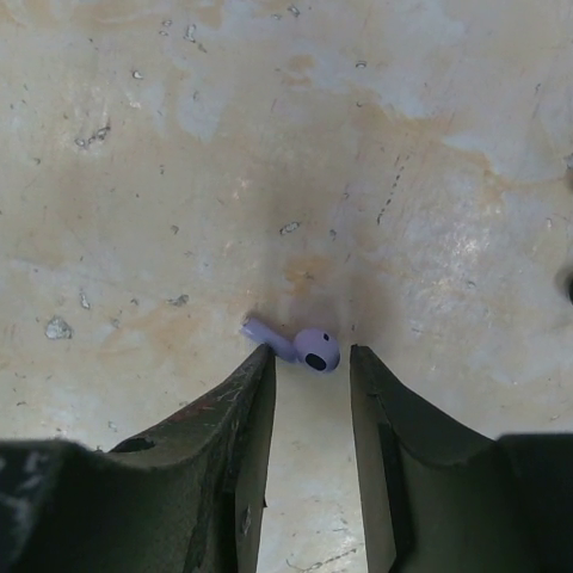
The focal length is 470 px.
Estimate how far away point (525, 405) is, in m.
0.156
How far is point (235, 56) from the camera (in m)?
0.127
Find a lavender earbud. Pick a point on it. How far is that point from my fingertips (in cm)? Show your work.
Where the fingertips would meet: at (315, 354), depth ~ 14.9 cm
Lavender earbud: at (315, 349), depth ~ 14.8 cm
Forward = object depth - fingertip depth = 14.8 - 14.9 = -0.1 cm
Right of the fingertips ~ 0.0 cm
Down from the fingertips ~ -0.2 cm
Distance = sqrt(forward**2 + right**2 + down**2) = sqrt((-0.1)**2 + 0.0**2 + (-0.2)**2) = 0.2 cm
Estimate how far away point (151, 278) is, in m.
0.147
